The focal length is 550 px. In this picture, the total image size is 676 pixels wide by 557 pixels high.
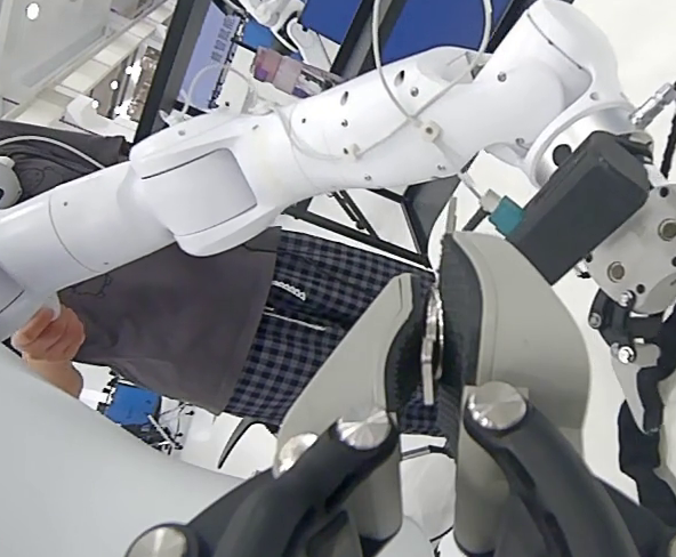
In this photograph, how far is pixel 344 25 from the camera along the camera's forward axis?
178.2 centimetres

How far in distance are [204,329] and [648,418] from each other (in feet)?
2.185

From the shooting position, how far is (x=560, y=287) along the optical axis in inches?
20.73

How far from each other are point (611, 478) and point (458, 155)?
280 mm

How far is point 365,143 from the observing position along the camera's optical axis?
40.5 cm

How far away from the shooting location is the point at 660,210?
10.80 inches

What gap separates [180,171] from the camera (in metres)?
0.467

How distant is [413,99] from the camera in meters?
0.377

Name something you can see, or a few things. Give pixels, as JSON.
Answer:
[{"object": "small key", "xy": [429, 342]}]

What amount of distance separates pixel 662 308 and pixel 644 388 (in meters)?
0.050

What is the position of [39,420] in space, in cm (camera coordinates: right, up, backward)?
(-21.7, -10.3, -44.0)

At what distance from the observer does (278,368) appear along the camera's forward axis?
0.878 m

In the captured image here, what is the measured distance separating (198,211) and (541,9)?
309mm

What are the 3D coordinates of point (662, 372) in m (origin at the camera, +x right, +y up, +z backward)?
(0.237, -0.070, -0.370)

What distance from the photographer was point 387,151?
40.2cm
